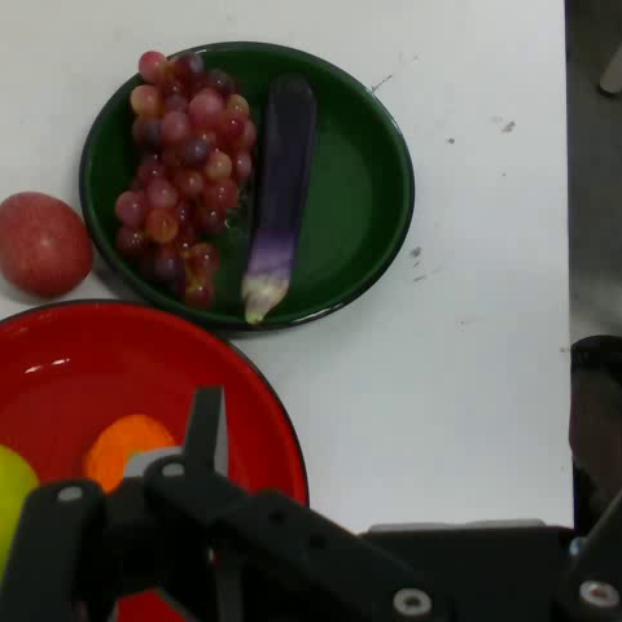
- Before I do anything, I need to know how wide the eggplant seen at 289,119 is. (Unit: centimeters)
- Approx. 3.1 cm
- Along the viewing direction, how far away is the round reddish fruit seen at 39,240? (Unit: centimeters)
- Approx. 46.3 cm
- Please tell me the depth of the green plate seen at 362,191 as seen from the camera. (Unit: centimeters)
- Approx. 55.1 cm
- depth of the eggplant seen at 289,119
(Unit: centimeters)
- Approx. 52.6 cm
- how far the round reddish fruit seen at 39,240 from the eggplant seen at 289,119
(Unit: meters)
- Approx. 0.183 m
